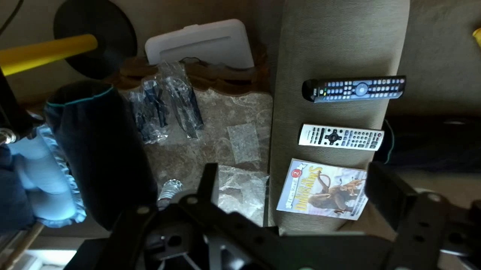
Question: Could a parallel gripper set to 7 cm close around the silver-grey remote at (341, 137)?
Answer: yes

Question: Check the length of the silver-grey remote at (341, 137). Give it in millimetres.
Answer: 193 mm

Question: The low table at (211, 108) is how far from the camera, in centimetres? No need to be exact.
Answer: 76 cm

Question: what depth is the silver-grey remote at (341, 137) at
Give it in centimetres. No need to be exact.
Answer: 61 cm

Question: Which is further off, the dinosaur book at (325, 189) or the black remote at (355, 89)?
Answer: the dinosaur book

